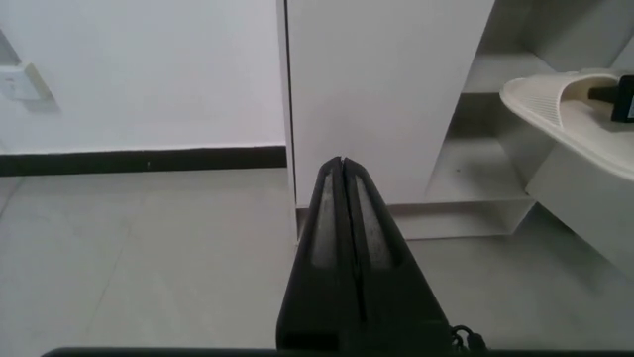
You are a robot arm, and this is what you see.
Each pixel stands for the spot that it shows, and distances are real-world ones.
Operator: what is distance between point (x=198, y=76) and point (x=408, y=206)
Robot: I get 53.6 centimeters.
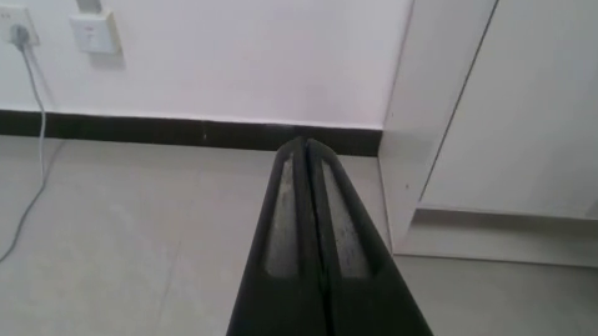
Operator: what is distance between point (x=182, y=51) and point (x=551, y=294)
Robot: I get 75.5 centimeters.
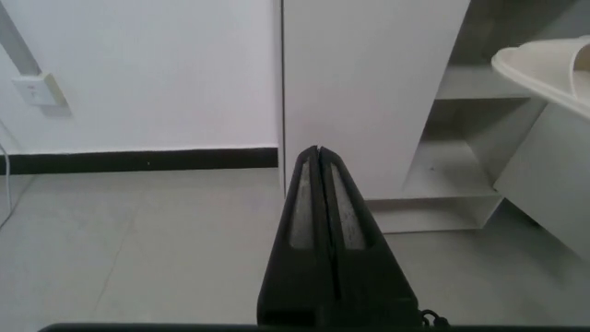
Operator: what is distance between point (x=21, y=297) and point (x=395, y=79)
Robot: I get 80.8 centimeters.
